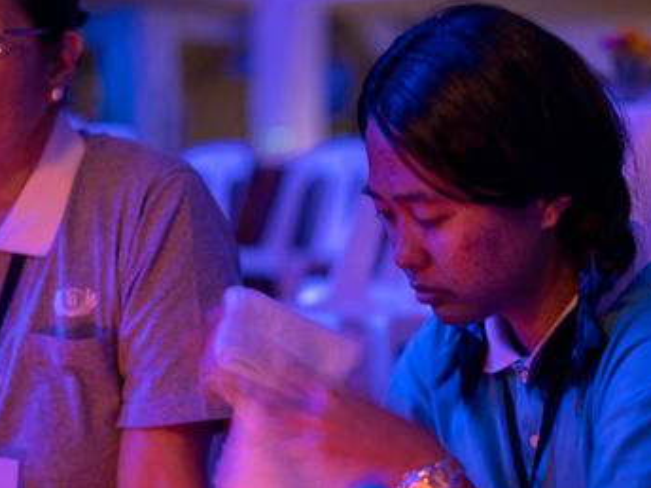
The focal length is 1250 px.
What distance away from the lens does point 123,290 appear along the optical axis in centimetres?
155

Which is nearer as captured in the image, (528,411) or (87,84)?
(528,411)

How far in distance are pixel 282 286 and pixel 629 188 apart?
4.46 m

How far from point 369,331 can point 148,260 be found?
2.15 metres

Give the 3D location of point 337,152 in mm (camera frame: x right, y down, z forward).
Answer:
(55, -395, 5449)

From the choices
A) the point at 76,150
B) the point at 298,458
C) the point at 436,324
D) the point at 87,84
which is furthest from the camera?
the point at 87,84

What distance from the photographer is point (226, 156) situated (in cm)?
577

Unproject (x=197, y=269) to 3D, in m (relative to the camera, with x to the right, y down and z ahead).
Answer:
(-0.16, 0.03, 1.55)

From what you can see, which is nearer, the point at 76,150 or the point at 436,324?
the point at 436,324

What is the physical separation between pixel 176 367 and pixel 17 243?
266 millimetres

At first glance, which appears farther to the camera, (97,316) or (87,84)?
(87,84)

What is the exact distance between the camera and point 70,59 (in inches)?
65.2

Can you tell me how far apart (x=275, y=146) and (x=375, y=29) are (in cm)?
165

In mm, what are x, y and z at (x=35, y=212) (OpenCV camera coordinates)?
(-359, -38, 1590)

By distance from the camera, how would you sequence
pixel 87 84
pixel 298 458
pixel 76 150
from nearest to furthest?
pixel 298 458 < pixel 76 150 < pixel 87 84

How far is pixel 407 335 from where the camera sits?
339 cm

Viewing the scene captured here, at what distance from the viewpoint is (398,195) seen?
1136 millimetres

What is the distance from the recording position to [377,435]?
1.03m

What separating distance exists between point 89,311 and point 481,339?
54cm

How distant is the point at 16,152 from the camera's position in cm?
162

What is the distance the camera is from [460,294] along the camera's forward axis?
3.68 feet

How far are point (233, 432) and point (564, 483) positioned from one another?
1.04ft

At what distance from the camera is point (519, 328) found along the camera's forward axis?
1.21 meters
